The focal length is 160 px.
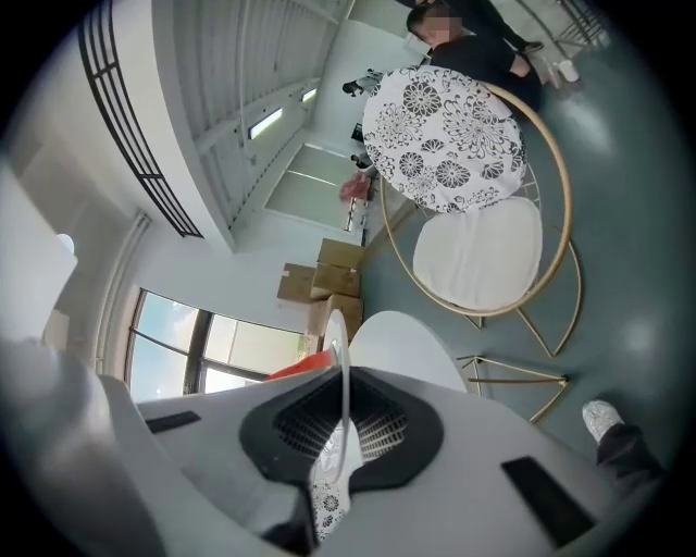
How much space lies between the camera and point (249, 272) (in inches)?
106.65

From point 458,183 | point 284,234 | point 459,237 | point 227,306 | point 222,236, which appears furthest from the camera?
point 284,234

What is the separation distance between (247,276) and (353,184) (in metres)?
3.210

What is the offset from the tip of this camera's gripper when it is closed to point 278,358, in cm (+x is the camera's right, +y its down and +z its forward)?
(-123.4, 127.5, 257.4)

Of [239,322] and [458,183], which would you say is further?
[239,322]

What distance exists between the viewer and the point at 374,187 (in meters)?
3.726

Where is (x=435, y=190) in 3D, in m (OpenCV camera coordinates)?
(0.256, -0.275, 0.416)

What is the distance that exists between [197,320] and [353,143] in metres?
6.497

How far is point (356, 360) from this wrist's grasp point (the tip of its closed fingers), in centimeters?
38.3

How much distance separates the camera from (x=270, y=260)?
2887 mm

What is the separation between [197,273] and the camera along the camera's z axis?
92.97 inches

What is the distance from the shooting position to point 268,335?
275.2 cm

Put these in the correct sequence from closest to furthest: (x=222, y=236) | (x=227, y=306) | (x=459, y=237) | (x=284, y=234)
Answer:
1. (x=459, y=237)
2. (x=222, y=236)
3. (x=227, y=306)
4. (x=284, y=234)

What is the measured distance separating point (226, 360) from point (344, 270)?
261.8cm

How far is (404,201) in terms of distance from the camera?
7.274 feet

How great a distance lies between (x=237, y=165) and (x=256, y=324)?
2.777 meters

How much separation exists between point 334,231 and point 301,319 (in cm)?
197.2

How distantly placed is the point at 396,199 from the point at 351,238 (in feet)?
4.373

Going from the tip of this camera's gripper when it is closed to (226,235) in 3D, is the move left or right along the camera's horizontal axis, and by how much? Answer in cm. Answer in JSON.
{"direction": "left", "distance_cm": 195.6}

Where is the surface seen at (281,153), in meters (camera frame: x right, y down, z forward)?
(-1.863, -3.605, 3.688)

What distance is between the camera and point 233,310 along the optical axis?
8.146 ft

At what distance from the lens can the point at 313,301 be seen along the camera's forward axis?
2.592m

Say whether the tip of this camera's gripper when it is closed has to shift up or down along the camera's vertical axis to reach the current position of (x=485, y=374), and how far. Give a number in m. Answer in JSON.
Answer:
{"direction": "down", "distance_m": 0.350}

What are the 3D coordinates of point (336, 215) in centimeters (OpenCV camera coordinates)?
(-28.2, -161.2, 373.0)

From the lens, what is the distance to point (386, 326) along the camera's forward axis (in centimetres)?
33.3

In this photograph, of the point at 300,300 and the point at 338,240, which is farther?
the point at 338,240
